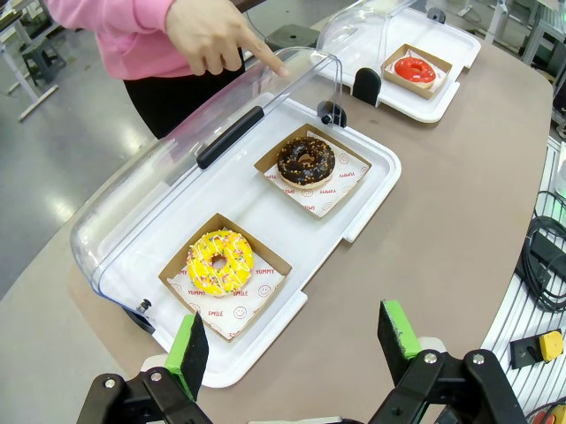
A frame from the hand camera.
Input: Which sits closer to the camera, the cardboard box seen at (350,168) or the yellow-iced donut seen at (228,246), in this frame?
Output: The yellow-iced donut.
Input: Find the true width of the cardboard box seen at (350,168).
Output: 14.0 centimetres.
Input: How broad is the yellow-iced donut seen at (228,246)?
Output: 9.0 centimetres.
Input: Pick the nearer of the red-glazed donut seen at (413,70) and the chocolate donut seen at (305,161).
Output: The chocolate donut.
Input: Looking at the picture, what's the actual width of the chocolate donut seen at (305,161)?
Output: 9.0 centimetres.
